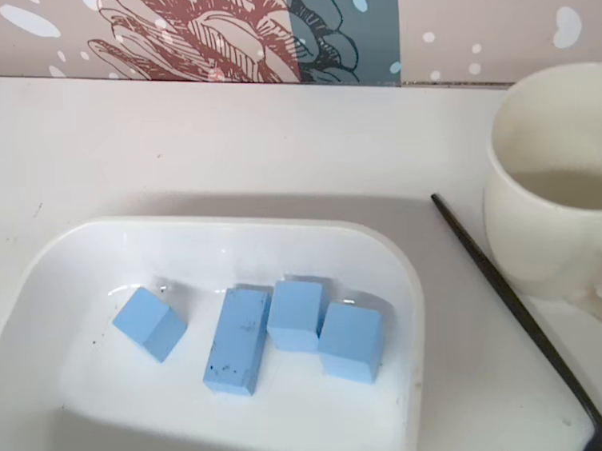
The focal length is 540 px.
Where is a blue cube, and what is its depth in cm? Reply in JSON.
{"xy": [351, 342], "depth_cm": 29.4}
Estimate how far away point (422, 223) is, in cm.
35.4
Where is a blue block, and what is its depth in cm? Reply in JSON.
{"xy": [245, 305], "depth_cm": 34.2}
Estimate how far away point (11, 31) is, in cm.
56.6
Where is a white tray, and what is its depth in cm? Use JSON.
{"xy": [101, 439], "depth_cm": 34.2}
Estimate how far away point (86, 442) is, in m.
0.344
